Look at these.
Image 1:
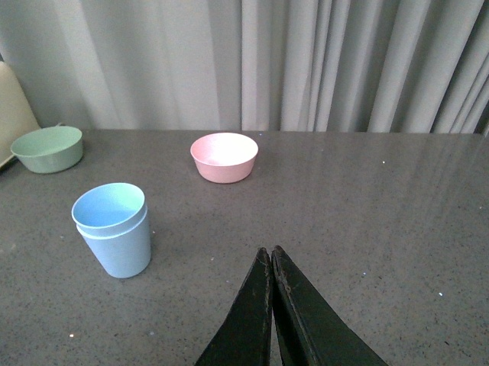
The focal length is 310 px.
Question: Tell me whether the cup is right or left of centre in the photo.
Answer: left

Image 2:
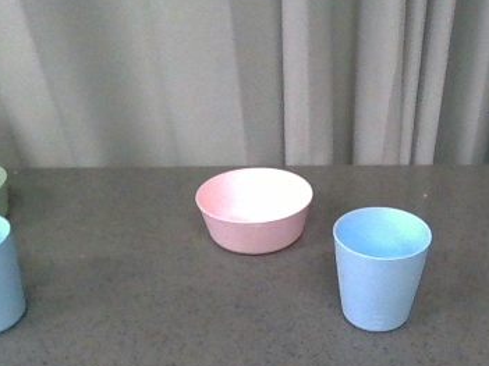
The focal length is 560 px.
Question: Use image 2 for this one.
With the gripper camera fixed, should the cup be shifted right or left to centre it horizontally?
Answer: left

